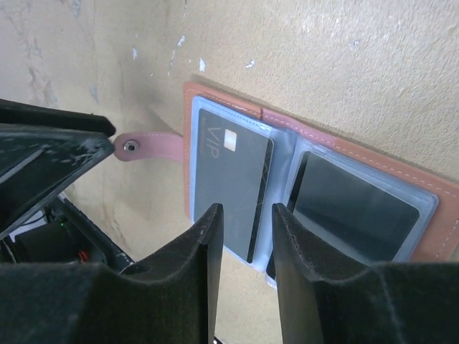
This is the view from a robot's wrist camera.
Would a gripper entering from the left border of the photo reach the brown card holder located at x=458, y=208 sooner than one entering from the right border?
no
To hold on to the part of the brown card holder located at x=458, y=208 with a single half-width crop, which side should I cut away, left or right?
left
